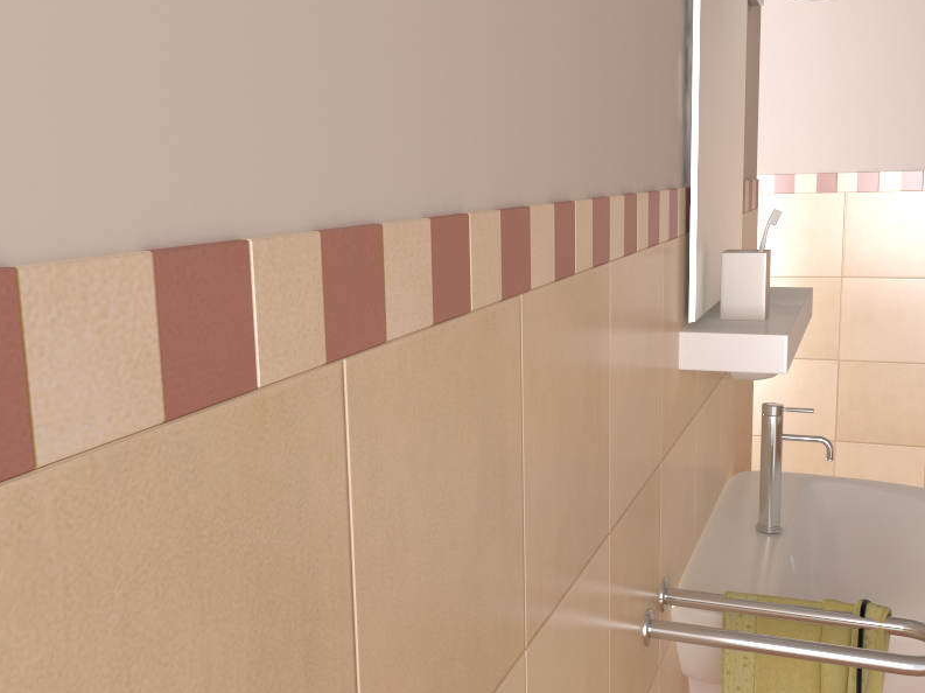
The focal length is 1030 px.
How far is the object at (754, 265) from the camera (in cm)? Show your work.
Edges: (774, 210), (761, 320)
Actual span ≈ 15.4 cm
Apparent span = √((774 - 761)² + (320 - 210)²) = 111 px
Distance from the camera = focal length · actual span / apparent span = 1030 · 15.4 / 111 = 142.9 cm
